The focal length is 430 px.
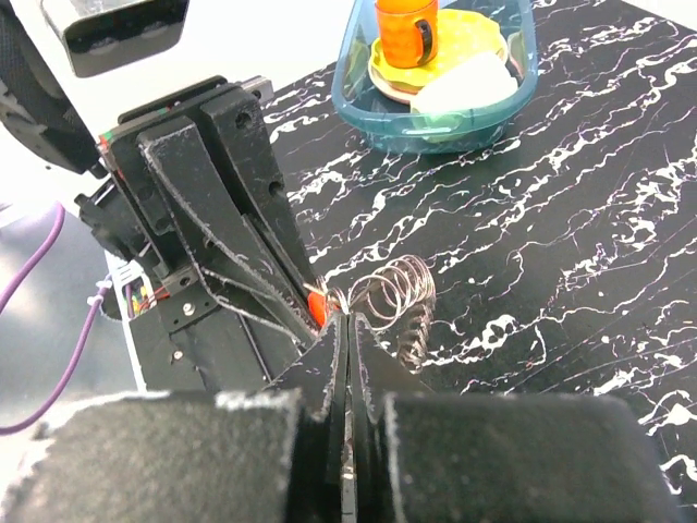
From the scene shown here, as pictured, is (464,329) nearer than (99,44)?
No

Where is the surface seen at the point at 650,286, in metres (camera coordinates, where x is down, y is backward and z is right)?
(0.020, -0.417, 0.294)

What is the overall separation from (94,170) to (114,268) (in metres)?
0.203

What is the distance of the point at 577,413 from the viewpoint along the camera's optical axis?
33 mm

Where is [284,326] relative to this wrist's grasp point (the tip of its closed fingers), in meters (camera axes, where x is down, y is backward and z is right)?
(0.011, -0.064, -0.032)

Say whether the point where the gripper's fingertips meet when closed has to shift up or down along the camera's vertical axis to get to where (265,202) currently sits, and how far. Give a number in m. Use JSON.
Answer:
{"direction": "up", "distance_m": 0.048}

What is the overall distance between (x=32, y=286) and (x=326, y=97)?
1.647 feet

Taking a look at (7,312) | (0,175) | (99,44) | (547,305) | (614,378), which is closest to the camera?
(99,44)

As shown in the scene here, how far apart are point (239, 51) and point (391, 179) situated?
1.163 ft

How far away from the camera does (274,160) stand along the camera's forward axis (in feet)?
0.618

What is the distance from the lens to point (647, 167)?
49.2cm

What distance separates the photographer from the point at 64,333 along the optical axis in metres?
0.519

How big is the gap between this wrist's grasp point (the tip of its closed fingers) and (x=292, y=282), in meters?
0.053

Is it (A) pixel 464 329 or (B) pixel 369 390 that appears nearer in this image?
(B) pixel 369 390

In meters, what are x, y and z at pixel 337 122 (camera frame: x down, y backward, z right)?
(-0.214, -0.637, -0.024)

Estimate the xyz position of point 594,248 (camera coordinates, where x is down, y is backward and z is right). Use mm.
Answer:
(-18, -449, 256)

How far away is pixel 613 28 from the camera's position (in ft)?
2.086

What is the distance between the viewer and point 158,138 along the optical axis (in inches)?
6.31

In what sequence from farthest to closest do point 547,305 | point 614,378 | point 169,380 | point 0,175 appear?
1. point 0,175
2. point 169,380
3. point 547,305
4. point 614,378

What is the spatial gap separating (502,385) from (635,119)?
0.394 m

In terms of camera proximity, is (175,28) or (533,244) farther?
(533,244)

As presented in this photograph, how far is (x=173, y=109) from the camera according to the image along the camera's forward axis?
17.1 cm

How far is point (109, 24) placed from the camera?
0.133m

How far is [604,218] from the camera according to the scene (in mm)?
466

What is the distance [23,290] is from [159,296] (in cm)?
22.0

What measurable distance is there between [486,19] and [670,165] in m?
0.344

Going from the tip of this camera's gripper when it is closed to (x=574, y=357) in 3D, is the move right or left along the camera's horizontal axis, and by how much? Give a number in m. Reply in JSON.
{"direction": "right", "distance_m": 0.208}
